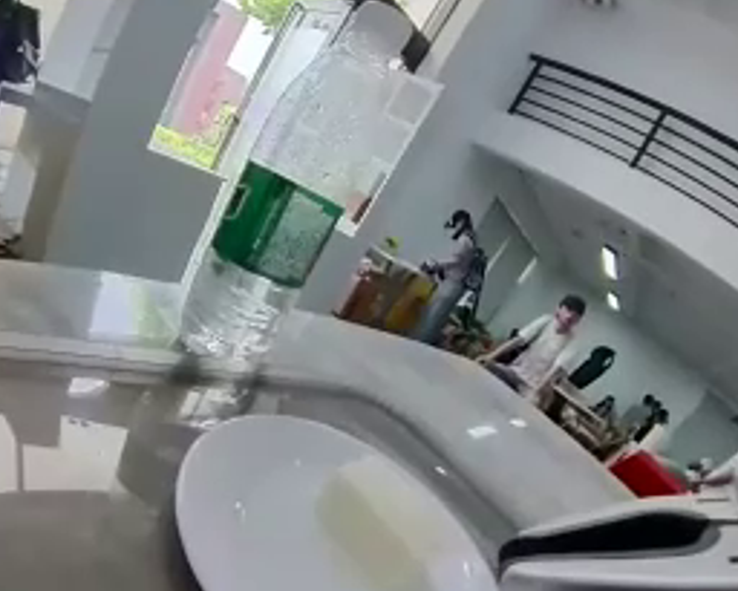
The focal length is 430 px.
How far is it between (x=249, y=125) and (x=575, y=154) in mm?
3140

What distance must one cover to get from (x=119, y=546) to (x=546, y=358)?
329.7cm

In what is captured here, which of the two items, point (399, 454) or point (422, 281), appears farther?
point (422, 281)

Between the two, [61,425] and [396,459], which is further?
[396,459]

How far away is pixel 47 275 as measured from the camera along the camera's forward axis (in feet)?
0.791

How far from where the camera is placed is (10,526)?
0.085m

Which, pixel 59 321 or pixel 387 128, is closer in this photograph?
pixel 59 321

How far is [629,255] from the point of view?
516.2cm

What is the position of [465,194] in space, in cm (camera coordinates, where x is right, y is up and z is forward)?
(115.1, 121.7, 541.1)

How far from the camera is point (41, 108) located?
4.982 ft

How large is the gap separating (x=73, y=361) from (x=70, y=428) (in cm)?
4.9

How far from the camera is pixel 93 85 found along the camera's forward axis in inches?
46.88

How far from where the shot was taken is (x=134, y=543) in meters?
0.108

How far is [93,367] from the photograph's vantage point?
180 mm

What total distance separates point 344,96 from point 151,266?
1583mm

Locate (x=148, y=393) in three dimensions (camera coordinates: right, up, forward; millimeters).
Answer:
(-105, -44, 187)

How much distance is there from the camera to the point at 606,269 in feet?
18.714

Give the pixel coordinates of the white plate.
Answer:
[260, 517]
